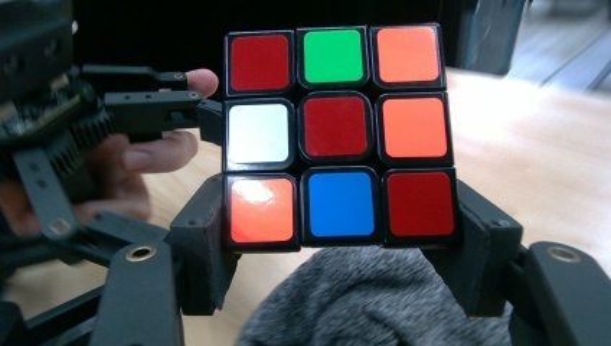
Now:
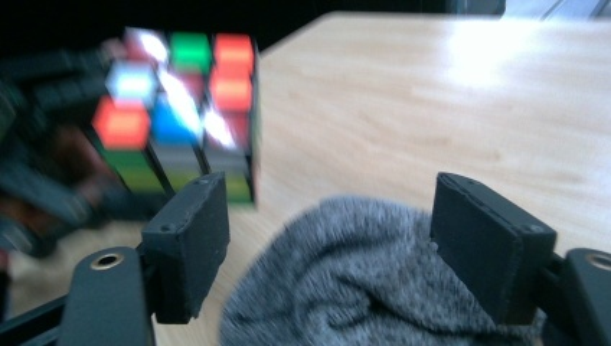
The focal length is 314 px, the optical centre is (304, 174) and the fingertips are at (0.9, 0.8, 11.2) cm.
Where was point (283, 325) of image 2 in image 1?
out of view
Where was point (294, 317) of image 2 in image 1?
out of view
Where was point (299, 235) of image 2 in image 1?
[326, 264]
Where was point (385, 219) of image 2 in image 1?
[414, 261]
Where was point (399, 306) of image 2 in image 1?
out of view
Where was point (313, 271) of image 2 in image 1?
[340, 304]
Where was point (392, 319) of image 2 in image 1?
out of view
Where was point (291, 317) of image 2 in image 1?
out of view
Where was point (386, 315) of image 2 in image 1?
out of view
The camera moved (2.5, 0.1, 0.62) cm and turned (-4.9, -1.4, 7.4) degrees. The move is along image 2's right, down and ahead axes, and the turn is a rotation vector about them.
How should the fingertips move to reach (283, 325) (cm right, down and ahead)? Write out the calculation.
Match in image 1: out of view, so can't triangulate
Depth by eye ≈ 16.8 cm
Right of the camera = (x − centre x) × depth ÷ focal length = (283 − 304) × 16.8 ÷ 314 = -1.1 cm
Down from the camera = (y − centre y) × depth ÷ focal length = (325 − 174) × 16.8 ÷ 314 = 8.1 cm
Offset = (right, down, depth) − fingertips = (-1.1, 8.1, 16.8) − (0.9, 0.8, 11.2) = (-2.0, 7.3, 5.6) cm
Is that point where the fingertips would close? no
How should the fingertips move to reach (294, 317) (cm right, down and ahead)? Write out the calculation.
Match in image 1: out of view, so can't triangulate
Depth by eye ≈ 16.2 cm
Right of the camera = (x − centre x) × depth ÷ focal length = (294 − 304) × 16.2 ÷ 314 = -0.5 cm
Down from the camera = (y − centre y) × depth ÷ focal length = (317 − 174) × 16.2 ÷ 314 = 7.4 cm
Offset = (right, down, depth) − fingertips = (-0.5, 7.4, 16.2) − (0.9, 0.8, 11.2) = (-1.4, 6.6, 5.0) cm
Is that point where the fingertips would close? no
